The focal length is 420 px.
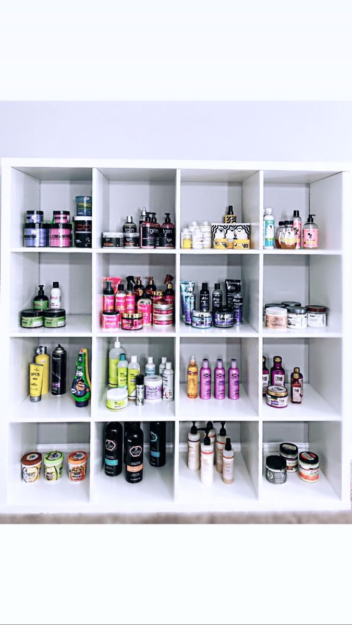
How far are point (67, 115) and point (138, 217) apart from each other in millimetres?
620

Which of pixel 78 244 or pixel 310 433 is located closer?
pixel 78 244

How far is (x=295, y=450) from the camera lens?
2113 mm

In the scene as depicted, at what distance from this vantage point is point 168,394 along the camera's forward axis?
6.63ft

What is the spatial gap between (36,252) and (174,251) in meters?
0.78

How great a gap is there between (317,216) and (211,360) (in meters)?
0.91

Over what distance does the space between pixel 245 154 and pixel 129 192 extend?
628 millimetres

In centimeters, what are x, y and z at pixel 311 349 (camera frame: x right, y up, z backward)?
(71, -19, -220)

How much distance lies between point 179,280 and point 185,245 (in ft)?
0.63

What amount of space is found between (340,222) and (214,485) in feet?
4.41

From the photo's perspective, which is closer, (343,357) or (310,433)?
(343,357)

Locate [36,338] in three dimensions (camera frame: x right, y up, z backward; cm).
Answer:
(-72, -13, -215)

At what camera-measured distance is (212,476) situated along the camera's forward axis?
198cm

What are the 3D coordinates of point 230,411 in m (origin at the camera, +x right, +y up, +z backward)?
(0.25, -0.45, -1.91)

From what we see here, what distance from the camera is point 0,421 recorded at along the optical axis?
1.83 metres

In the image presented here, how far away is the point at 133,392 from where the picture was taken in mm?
2027

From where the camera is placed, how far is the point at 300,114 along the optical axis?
2.12 metres

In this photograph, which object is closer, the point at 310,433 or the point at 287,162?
the point at 287,162

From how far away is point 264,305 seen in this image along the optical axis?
85.8 inches

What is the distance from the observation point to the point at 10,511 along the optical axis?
1.86 m

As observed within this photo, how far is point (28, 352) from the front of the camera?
206 cm
